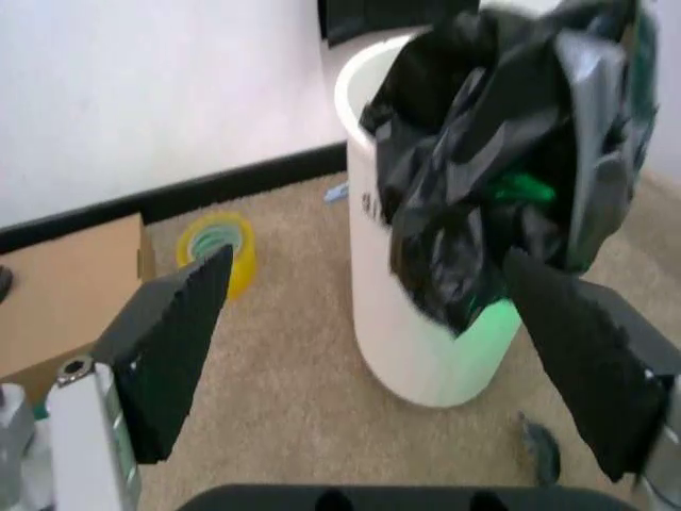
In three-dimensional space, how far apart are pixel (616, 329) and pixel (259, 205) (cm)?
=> approx. 55.8 centimetres
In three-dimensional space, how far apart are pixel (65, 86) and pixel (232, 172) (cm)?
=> approx. 24.0 centimetres
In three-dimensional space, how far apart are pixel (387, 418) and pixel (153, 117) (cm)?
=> approx. 47.5 centimetres
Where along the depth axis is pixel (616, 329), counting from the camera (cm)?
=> approx. 8.5 centimetres
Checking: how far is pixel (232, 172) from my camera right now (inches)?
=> approx. 23.2 inches
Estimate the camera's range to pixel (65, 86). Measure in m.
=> approx. 0.472 metres
